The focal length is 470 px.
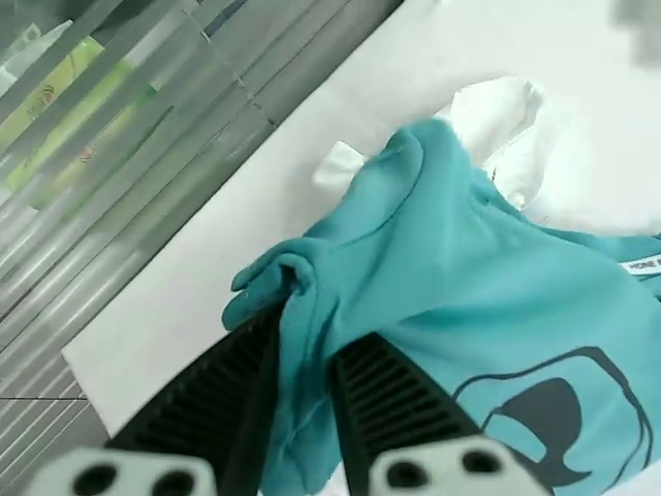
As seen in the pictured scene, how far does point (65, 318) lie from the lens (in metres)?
0.40

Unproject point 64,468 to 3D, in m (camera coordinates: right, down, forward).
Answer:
(-0.041, 0.034, 0.071)

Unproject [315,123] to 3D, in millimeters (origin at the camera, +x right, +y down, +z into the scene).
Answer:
(-10, -91, 341)

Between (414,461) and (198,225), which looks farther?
(198,225)

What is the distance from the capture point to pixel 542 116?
0.951 ft

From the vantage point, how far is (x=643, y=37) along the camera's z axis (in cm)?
28.8

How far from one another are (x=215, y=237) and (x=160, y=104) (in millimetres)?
107

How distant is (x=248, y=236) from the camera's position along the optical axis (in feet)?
1.09

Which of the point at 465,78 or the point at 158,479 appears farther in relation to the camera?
the point at 465,78

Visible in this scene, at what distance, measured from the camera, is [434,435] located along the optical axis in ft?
0.27

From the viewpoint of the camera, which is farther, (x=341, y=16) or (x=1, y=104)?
(x=341, y=16)

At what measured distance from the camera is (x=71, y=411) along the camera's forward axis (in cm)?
50.9

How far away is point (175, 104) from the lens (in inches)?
13.89

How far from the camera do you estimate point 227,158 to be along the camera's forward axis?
384mm

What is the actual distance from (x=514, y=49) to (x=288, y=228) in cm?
19.3

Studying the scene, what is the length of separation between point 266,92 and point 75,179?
0.513ft

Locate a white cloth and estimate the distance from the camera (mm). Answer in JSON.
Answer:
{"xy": [506, 123], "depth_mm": 294}

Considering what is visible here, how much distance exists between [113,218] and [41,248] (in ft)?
0.18
